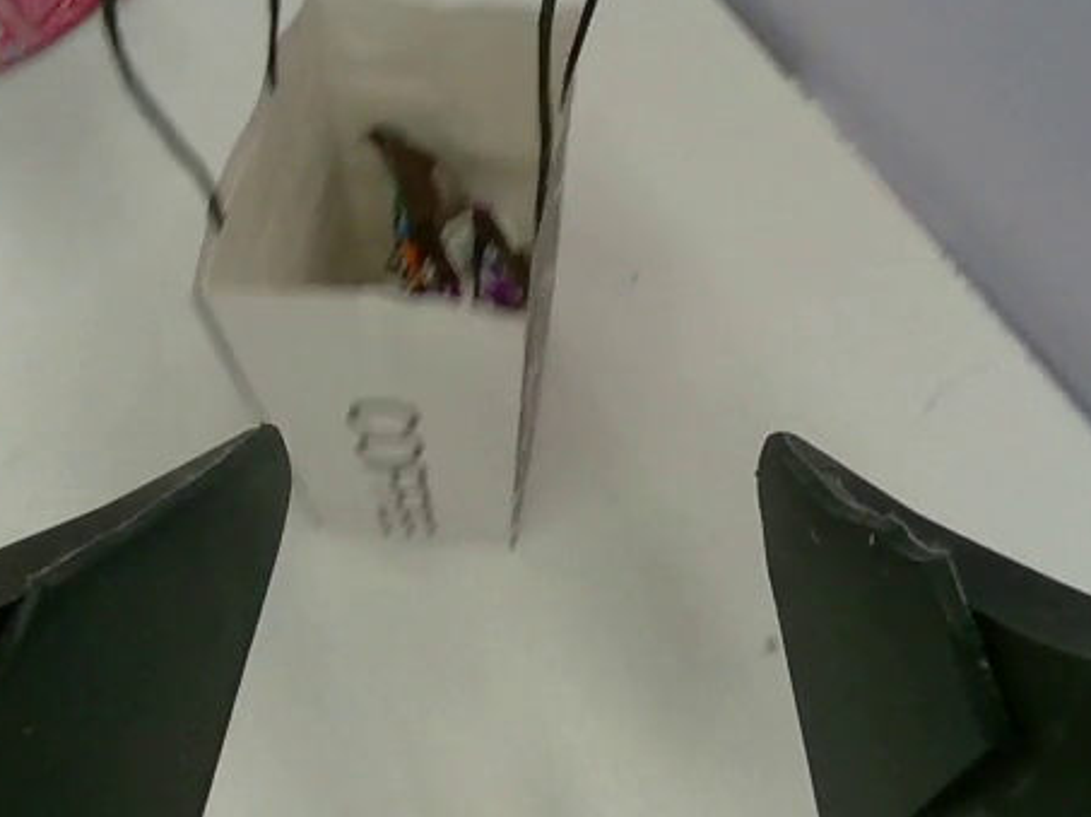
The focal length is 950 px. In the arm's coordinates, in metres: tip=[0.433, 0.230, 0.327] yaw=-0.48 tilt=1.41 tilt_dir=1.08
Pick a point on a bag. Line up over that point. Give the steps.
Bag: pixel (403, 396)
Where the gripper would land: (488, 730)
Gap right in the image ≈ -0.033 m
Gap up in the image ≈ 0.077 m
Image right, in the arm's axes = (cos(yaw), sin(yaw)) = (cos(-0.48), sin(-0.48)) = (0.887, -0.462)
Image up, in the arm's axes = (-sin(yaw), cos(yaw)) = (0.462, 0.887)
Move = gap right × image right + gap up × image up = -0.033 × (0.887, -0.462) + 0.077 × (0.462, 0.887) = (0.006, 0.084) m
Target = tip + move = (0.433, 0.230) + (0.006, 0.084) = (0.439, 0.314) m
Length of the move = √(0.006² + 0.084²) = 0.084 m
Lined up before the move (within 0.02 m)? 0.084 ≥ 0.02, so no
